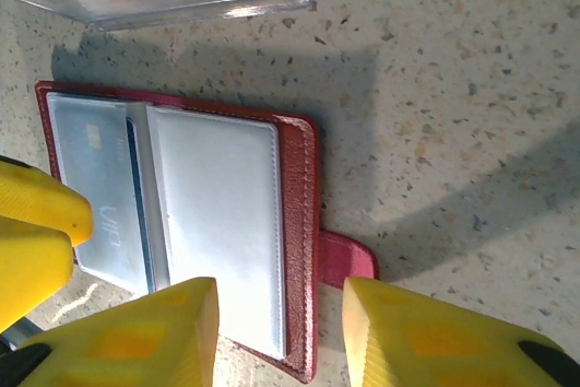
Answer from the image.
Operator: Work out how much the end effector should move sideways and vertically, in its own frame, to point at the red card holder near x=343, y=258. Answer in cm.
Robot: 2.2 centimeters right, 2.6 centimeters down.
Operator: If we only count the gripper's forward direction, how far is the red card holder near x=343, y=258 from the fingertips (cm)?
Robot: 4.3 centimeters.
